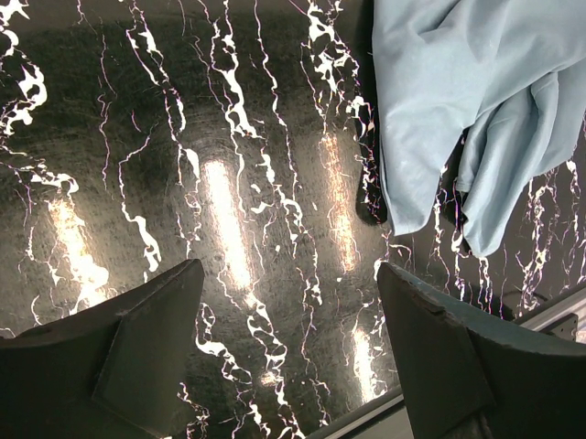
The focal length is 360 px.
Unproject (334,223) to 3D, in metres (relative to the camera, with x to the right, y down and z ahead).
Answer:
(0.045, 0.001, 0.397)

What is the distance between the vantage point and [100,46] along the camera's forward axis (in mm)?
271

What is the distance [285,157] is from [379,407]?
14.73 inches

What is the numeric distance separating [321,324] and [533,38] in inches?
15.52

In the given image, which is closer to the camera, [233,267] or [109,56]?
[109,56]

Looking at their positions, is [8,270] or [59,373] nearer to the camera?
[59,373]

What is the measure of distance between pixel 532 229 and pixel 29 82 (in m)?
0.655

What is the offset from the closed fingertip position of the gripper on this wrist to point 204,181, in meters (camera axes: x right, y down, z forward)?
(-0.080, -0.057, 0.178)

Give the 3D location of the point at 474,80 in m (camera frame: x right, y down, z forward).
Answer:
(0.191, -0.152, 0.375)

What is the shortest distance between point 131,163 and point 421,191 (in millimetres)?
289

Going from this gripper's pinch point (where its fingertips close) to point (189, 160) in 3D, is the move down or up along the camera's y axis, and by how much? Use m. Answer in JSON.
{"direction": "up", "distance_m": 0.075}

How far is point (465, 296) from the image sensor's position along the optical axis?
0.524 m

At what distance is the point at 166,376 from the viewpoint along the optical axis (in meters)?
0.108

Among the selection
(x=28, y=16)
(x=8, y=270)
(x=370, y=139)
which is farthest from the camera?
(x=370, y=139)

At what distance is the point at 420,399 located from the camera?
100 mm

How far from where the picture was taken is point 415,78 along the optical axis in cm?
34.6

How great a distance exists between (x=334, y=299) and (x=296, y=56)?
26.6 centimetres

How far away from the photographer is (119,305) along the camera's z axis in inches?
3.63

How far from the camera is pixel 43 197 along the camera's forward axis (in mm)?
276

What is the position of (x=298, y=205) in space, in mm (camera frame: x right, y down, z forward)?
(4, -18, 373)

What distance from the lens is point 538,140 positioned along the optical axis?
422 millimetres

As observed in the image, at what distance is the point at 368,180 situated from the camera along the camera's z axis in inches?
15.93

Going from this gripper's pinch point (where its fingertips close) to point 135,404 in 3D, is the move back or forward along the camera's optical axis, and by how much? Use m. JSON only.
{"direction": "back", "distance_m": 0.061}

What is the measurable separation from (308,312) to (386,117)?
0.748ft

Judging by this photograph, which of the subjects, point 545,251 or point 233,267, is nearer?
point 233,267

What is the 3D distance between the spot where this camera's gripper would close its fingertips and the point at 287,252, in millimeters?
232

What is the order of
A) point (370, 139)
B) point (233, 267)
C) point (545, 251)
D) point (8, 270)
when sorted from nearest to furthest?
point (8, 270), point (233, 267), point (370, 139), point (545, 251)
